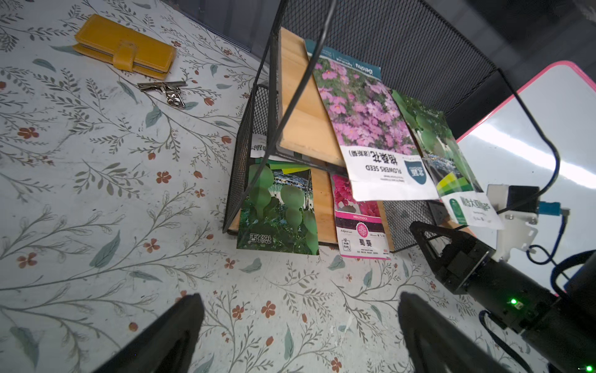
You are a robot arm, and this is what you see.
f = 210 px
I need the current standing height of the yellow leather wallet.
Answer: I'd say 2.2 cm.
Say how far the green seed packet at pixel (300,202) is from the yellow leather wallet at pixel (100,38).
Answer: About 34.7 cm, straight-line.
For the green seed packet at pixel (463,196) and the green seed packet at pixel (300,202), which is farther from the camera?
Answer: The green seed packet at pixel (300,202).
